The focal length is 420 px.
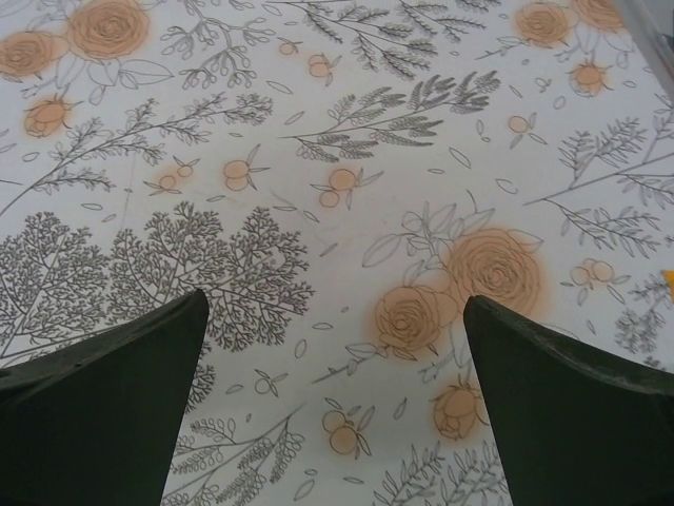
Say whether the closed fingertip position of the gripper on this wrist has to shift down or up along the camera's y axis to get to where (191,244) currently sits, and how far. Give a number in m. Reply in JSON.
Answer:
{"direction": "up", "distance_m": 0.022}

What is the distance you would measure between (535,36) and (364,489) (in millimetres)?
227

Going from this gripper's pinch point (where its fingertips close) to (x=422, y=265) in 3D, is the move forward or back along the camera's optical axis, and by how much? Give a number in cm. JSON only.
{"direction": "forward", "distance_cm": 2.6}

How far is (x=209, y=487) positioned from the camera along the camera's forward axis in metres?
0.149

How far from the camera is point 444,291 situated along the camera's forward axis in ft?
0.565

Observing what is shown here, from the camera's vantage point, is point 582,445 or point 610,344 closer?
point 582,445

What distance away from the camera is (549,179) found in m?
0.189

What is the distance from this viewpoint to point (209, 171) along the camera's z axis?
0.184 meters

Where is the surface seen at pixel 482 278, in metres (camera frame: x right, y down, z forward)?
(0.061, 0.012, 0.174)

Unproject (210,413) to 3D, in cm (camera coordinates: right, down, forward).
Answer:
(-4.9, 6.1, 15.6)

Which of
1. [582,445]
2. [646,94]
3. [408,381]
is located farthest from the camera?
[646,94]

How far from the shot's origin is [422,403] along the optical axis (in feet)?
0.523

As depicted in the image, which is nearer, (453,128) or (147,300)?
(147,300)

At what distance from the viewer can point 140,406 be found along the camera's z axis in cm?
10.2

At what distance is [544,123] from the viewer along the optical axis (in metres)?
0.197

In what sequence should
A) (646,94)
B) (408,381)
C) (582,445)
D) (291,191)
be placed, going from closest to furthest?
(582,445) < (408,381) < (291,191) < (646,94)

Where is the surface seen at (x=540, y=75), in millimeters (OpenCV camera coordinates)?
(101, -88, 205)

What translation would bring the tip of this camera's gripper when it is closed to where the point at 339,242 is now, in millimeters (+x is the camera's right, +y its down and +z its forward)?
(2, -23, 27)

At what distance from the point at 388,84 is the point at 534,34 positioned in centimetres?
8.5

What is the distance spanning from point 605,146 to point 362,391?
161 mm

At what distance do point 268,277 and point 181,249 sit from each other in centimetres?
3.9

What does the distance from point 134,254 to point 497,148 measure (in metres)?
0.168

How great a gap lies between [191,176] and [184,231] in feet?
0.084

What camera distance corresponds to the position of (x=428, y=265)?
175mm

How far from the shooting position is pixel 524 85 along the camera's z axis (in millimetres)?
203

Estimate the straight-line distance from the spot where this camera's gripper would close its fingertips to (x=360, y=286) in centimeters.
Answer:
2.5

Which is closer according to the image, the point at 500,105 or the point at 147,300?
the point at 147,300
